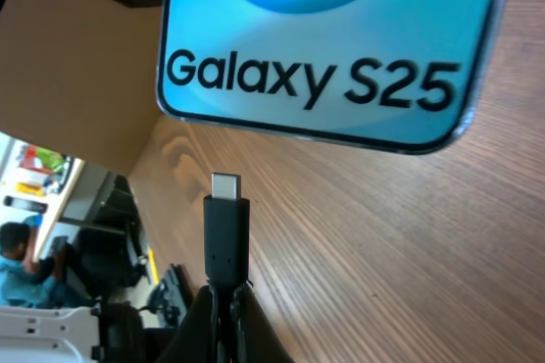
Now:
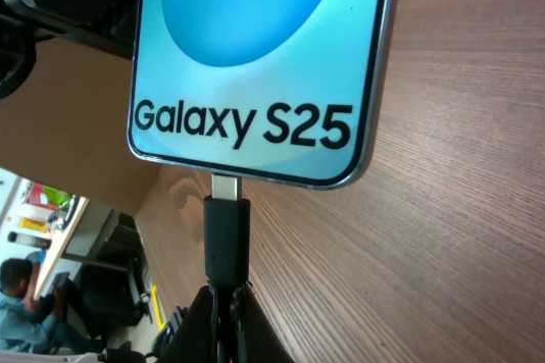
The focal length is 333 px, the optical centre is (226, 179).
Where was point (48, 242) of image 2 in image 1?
[44, 206]
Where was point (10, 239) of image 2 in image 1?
[6, 203]
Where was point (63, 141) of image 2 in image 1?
[51, 98]
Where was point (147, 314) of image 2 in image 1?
[145, 276]
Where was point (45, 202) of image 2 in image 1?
[39, 166]
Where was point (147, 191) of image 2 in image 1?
[140, 151]
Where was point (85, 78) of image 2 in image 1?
[70, 29]
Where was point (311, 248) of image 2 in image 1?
[306, 202]
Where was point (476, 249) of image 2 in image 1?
[475, 198]
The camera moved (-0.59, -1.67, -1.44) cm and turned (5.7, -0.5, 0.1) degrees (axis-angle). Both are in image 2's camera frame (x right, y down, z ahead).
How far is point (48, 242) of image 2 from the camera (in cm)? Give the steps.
Same point in image 1: (44, 206)
Lens distortion: small
Corrected for the turn = (44, 206) rotated by (-5.7, 0.5, -0.1) degrees = (45, 240)
Parallax in x = 45 − 48 = -3 px, too small to triangulate
Depth by eye ≈ 207.4 cm
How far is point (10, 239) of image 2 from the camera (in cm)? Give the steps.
Same point in image 1: (6, 203)
Lens distortion: small
Corrected for the turn = (6, 203) rotated by (-5.7, 0.5, -0.1) degrees = (8, 237)
Parallax in x = 8 − 10 = -2 px, too small to triangulate
Depth by eye ≈ 203.1 cm
